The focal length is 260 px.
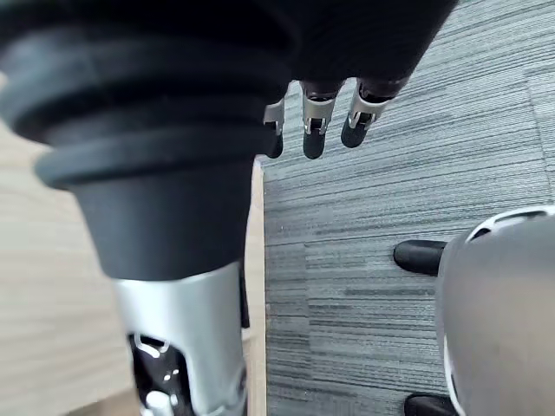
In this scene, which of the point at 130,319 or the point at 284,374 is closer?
the point at 130,319

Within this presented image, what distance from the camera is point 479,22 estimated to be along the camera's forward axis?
1.812 feet

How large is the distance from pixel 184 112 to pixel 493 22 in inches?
31.58

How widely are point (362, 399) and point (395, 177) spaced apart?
486 millimetres

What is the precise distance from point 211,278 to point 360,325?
1.989 ft

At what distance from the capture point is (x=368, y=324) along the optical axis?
568 mm

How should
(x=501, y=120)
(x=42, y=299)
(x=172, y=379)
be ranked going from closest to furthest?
1. (x=172, y=379)
2. (x=42, y=299)
3. (x=501, y=120)

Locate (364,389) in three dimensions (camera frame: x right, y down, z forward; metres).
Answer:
(0.199, 0.363, 0.551)

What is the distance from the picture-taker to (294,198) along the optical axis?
0.696 meters

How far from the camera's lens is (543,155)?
0.474 meters

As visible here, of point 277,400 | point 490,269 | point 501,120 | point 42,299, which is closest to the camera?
point 490,269

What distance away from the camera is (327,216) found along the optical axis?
64.9cm

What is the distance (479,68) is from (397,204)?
32.9 cm

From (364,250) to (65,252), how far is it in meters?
0.541

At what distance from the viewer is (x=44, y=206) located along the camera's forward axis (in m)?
0.278

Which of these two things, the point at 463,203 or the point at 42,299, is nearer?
the point at 42,299

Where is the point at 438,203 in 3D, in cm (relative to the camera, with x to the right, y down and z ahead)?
(35.0, -3.1, 54.4)

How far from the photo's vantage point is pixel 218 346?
0.057 meters

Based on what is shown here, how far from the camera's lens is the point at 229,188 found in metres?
0.054

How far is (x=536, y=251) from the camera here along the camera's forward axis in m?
0.162

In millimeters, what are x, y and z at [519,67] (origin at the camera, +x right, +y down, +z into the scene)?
(501, -304, 509)

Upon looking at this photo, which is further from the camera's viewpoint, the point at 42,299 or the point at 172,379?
the point at 42,299

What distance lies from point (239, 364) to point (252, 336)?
2.038ft
